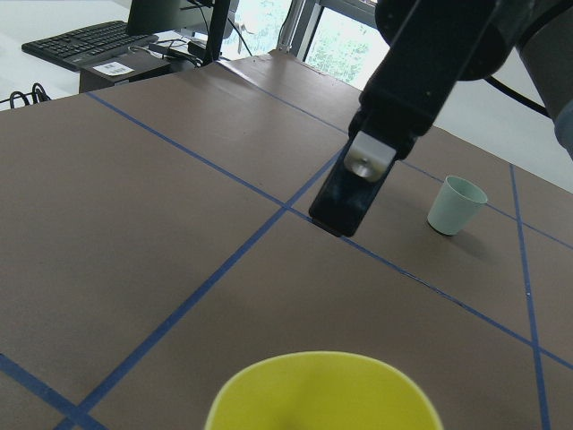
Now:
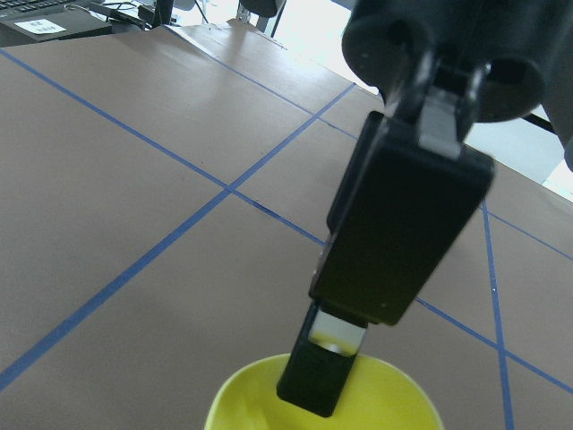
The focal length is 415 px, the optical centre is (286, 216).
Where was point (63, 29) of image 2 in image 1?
[131, 69]
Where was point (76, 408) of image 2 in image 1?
[189, 380]
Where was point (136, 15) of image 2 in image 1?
[187, 51]
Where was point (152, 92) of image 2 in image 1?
[213, 123]
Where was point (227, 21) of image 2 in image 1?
[269, 53]
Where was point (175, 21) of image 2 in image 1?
[221, 54]
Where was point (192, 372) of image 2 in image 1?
[271, 356]
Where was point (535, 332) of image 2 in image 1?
[569, 333]
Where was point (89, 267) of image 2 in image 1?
[183, 273]
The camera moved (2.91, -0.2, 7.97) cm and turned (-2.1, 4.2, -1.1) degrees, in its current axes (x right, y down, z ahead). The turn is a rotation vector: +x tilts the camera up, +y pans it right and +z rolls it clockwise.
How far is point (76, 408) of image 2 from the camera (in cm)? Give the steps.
In image 1: (189, 380)
Lens distortion: small
Corrected for the turn = (189, 380) rotated by (2.1, -4.2, 1.1) degrees = (155, 364)
Shift in x = 155 - 76 = 79 px
Pixels from centre = 155 - 286 = -131 px
Depth = (focal length * move right - pixels from centre * move ahead) / shift = (415 * 2.91 - (-131) * 7.97) / 79 = (1207.65 - (-1044.07)) / 79 = 2251.72 / 79 = 28.5 cm
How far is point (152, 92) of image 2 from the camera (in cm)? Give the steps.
In image 1: (213, 123)
Lens distortion: small
Corrected for the turn = (213, 123) rotated by (2.1, -4.2, 1.1) degrees = (182, 104)
Shift in x = 182 - 152 = 30 px
Pixels from centre = 182 - 286 = -104 px
Depth = (focal length * move right - pixels from centre * move ahead) / shift = (415 * 2.91 - (-104) * 7.97) / 30 = (1207.65 - (-828.88)) / 30 = 2036.53 / 30 = 67.9 cm
